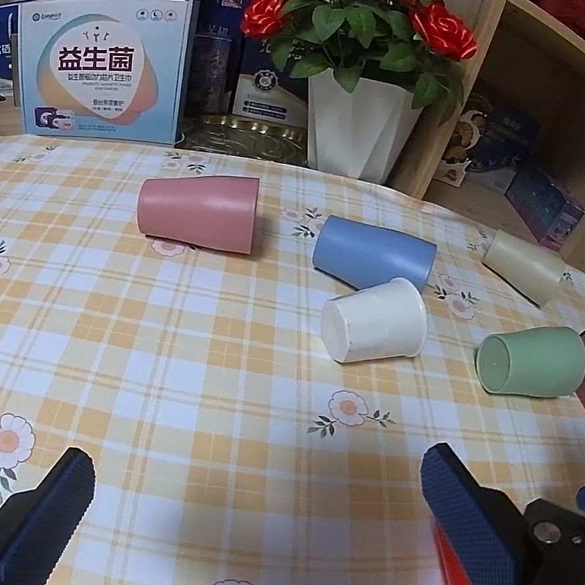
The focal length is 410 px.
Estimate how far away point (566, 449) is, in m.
0.30
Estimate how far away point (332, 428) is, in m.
0.28
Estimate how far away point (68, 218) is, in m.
0.37
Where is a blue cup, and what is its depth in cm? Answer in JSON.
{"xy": [362, 255], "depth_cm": 34.0}
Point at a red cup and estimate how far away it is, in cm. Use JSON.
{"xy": [193, 210], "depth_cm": 33.3}
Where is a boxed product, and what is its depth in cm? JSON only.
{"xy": [102, 62], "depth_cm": 46.2}
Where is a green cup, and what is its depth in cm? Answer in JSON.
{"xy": [537, 362], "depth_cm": 29.3}
